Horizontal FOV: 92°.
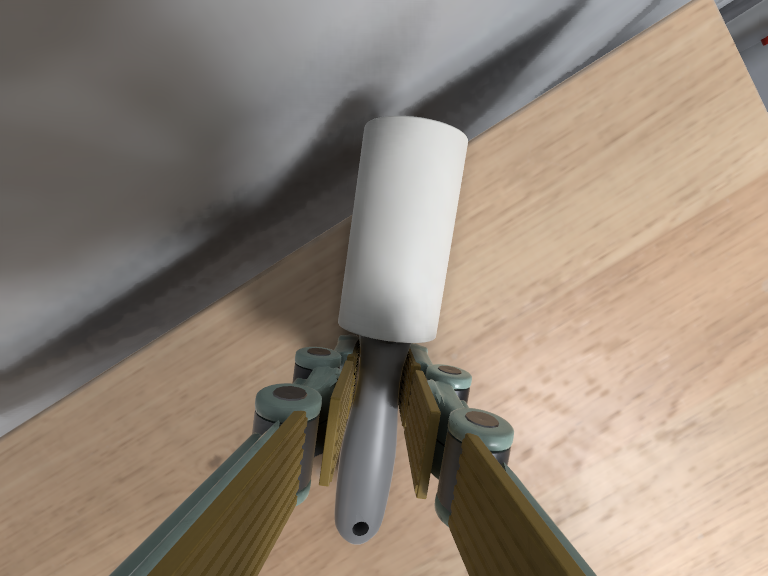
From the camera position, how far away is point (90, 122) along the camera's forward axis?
0.359 feet

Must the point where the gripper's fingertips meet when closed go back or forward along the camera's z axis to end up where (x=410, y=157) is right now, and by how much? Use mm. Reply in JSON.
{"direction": "back", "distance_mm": 32}

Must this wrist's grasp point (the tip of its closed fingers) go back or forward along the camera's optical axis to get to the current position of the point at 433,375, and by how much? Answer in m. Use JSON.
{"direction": "back", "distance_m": 0.029}

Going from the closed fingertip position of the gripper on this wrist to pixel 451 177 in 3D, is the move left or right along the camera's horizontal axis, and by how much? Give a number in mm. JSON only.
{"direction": "right", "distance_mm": 33}

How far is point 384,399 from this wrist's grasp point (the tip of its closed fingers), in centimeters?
1.0

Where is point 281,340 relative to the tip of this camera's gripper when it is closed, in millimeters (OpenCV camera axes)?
(-62, -16, 38)

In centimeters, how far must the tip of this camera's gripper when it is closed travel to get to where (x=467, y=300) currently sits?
7.7

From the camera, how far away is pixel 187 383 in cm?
23.4

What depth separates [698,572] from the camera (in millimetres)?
253

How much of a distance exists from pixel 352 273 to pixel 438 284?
1.64 inches

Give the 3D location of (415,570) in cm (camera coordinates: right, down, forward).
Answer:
(2.1, 19.0, 25.0)

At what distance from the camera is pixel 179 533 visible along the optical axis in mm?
61

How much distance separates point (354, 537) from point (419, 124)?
0.689 ft

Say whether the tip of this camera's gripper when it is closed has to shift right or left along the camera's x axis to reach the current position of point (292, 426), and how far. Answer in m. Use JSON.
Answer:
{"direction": "left", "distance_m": 0.023}

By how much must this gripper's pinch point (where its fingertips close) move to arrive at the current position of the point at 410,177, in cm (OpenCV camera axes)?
(1.4, -9.7, -3.1)

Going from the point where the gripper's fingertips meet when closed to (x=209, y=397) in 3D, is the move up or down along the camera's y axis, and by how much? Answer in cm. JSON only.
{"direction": "down", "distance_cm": 2.1}

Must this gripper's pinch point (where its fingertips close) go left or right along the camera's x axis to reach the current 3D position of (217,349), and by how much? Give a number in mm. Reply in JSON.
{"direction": "left", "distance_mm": 102}

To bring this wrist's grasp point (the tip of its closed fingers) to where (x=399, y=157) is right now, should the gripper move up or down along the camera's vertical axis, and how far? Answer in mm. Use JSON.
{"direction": "up", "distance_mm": 106}

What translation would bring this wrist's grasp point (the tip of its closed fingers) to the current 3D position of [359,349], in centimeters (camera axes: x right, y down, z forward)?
(-1.1, -1.6, 0.3)

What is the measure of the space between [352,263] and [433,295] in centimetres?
4.2
